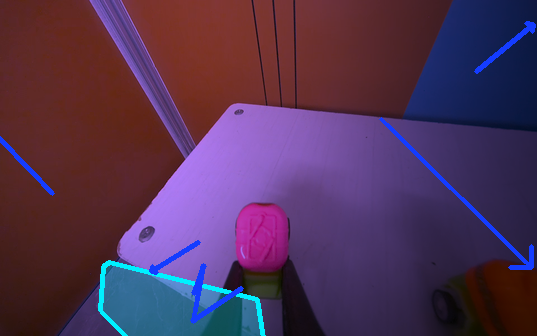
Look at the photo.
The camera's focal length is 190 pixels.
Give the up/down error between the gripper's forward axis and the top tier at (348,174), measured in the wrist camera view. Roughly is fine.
up: 10 millimetres
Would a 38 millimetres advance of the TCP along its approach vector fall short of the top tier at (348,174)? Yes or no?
yes
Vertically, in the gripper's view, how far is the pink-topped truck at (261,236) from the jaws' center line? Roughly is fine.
up: 29 millimetres
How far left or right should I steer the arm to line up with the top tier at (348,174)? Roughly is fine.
right: 73 millimetres
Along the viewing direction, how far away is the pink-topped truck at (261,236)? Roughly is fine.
about 76 millimetres
